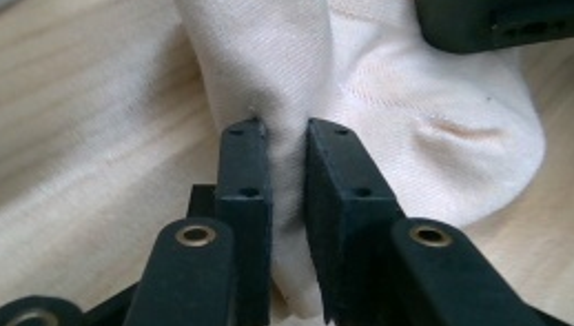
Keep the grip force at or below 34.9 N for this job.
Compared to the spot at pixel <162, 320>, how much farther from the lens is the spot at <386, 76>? 0.062 m
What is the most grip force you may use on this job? 34.9 N
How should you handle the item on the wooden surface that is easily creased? grip gently and avoid snagging it
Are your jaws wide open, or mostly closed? mostly closed
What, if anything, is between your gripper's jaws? pale, soft fabric
